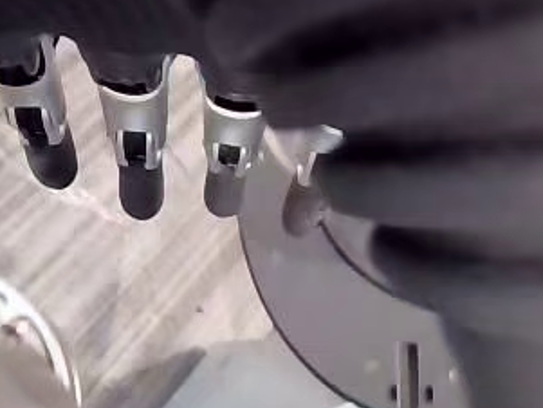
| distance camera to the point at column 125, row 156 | 189 mm |
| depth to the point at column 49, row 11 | 84 mm |
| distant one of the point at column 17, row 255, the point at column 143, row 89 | the point at column 17, row 255 |
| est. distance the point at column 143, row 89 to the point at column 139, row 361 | 536 mm |
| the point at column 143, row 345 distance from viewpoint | 635 mm |
